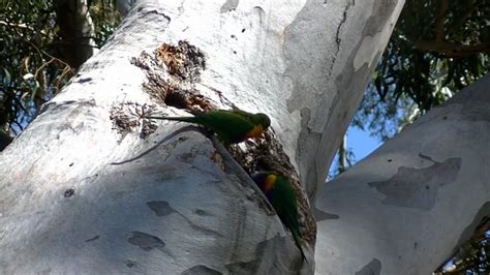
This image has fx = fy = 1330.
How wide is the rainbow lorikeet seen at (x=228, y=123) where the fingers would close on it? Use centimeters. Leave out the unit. 7.8
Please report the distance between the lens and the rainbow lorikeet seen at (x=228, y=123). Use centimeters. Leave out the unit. 292.1
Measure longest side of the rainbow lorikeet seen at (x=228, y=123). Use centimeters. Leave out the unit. 27.0
